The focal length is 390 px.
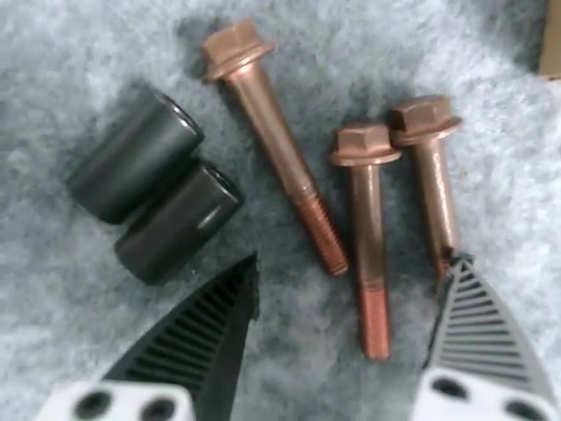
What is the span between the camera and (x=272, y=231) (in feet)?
0.408

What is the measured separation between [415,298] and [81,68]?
4.89 inches

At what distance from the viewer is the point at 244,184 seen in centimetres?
12.1

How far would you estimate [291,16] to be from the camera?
11.3cm

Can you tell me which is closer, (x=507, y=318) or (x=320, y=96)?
(x=507, y=318)

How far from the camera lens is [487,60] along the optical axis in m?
0.118

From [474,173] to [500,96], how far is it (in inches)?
0.95

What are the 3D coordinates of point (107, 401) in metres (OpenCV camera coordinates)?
(-0.032, 0.036, 0.074)

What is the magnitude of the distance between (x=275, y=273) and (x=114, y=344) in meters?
0.057

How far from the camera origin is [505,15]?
0.116 metres

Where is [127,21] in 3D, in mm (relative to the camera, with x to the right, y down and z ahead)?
(-43, -53, 111)

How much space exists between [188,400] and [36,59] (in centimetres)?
10.1

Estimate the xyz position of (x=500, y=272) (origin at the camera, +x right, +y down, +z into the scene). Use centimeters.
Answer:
(7.3, 2.0, 13.1)

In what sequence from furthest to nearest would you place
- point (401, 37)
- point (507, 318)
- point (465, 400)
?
point (401, 37) > point (507, 318) > point (465, 400)

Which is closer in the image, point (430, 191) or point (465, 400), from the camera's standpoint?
point (465, 400)

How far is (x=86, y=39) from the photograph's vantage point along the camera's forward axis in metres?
0.111

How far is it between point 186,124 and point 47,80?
0.044 meters

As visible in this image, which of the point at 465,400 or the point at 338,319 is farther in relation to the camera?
the point at 338,319

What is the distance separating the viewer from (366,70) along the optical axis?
117mm

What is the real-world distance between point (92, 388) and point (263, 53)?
86 mm

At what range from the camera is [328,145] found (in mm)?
120

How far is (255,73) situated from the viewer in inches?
4.20

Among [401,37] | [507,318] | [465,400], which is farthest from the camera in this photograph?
[401,37]
